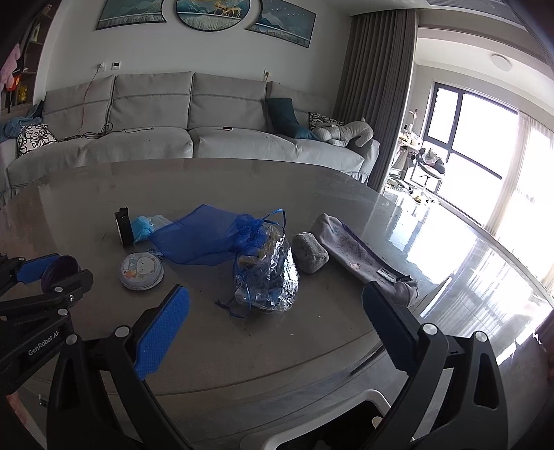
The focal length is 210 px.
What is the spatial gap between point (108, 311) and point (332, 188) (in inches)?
25.17

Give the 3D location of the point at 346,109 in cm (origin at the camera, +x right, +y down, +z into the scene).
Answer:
(88.3, -149.1, 229.3)

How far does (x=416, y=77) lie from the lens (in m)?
2.65

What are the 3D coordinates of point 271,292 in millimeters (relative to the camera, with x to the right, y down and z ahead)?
(-5, 65, 204)

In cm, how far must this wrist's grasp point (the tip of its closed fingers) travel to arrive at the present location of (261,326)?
9.8

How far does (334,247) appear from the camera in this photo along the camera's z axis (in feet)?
1.07

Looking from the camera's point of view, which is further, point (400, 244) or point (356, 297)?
point (400, 244)

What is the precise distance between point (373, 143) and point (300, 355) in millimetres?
2115

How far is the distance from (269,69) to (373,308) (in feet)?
8.26

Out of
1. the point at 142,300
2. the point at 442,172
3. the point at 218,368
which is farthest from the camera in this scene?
the point at 442,172

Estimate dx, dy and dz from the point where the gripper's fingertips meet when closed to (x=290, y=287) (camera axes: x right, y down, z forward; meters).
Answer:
(0.014, 0.026, 0.085)

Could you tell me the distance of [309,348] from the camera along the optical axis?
186mm

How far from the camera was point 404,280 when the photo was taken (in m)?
0.26

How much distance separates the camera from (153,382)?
0.12m

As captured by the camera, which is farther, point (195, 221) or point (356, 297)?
point (195, 221)

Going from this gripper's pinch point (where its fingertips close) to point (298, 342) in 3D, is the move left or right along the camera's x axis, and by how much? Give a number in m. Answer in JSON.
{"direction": "right", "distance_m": 0.022}

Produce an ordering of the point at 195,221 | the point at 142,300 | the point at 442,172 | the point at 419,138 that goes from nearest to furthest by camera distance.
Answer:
the point at 142,300, the point at 195,221, the point at 442,172, the point at 419,138

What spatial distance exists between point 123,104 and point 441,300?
8.758ft

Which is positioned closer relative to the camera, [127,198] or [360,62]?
[127,198]

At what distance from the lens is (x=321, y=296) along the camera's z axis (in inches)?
9.89

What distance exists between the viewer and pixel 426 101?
8.809 feet

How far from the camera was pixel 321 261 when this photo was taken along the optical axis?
0.906 ft

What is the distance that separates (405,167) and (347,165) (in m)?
2.29

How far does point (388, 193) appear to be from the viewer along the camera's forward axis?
99.77 inches

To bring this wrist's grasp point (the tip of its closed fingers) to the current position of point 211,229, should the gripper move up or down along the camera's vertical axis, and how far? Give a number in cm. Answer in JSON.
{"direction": "up", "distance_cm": 3.4}

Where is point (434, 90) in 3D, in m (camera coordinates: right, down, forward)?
(3.006, -2.606, 2.533)

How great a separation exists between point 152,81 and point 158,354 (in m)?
2.08
